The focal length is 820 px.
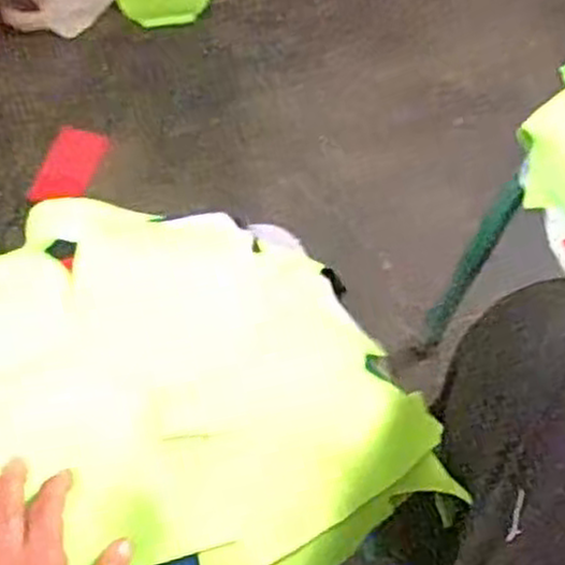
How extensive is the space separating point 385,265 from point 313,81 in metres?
0.326

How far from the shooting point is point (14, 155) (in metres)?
1.085

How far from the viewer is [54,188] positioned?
1052 mm

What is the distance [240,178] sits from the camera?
1.137 metres

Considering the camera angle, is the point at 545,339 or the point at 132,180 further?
the point at 132,180

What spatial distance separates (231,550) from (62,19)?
2.981 feet

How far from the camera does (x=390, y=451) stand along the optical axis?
21.89 inches

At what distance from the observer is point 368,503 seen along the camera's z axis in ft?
1.808

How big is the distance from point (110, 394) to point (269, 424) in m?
0.109

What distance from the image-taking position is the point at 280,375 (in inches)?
22.51

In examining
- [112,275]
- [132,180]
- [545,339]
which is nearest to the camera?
[545,339]

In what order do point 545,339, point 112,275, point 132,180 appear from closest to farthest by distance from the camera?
1. point 545,339
2. point 112,275
3. point 132,180

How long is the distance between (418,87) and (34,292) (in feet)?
2.478

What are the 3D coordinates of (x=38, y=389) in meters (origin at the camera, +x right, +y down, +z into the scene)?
(-0.163, 0.071, 0.544)

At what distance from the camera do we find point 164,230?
2.072ft

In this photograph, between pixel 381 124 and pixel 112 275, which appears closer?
pixel 112 275

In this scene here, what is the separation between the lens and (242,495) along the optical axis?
535 millimetres

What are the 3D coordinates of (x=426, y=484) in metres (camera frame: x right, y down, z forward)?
(0.099, 0.139, 0.555)

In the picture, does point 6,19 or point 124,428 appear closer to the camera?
point 124,428

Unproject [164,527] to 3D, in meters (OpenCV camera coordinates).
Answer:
(-0.075, 0.156, 0.515)

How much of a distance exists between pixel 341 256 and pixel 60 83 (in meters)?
0.477

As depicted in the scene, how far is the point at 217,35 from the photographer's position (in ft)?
4.019

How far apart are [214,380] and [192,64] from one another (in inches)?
29.71
